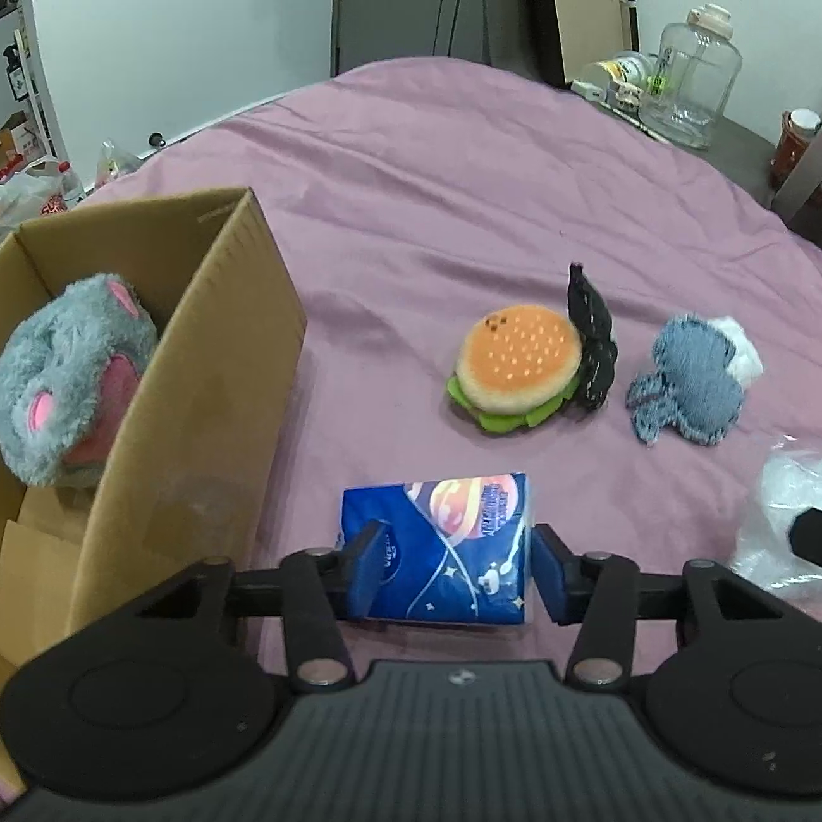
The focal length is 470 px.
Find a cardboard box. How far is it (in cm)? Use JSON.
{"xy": [133, 543], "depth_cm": 8.6}
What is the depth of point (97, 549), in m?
0.074
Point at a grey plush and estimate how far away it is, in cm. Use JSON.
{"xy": [692, 395], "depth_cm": 19.7}
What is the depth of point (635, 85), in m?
0.557
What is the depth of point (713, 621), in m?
0.067
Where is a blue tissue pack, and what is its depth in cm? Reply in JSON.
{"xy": [456, 549], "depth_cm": 13.4}
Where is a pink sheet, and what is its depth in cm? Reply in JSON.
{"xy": [428, 195], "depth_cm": 28.4}
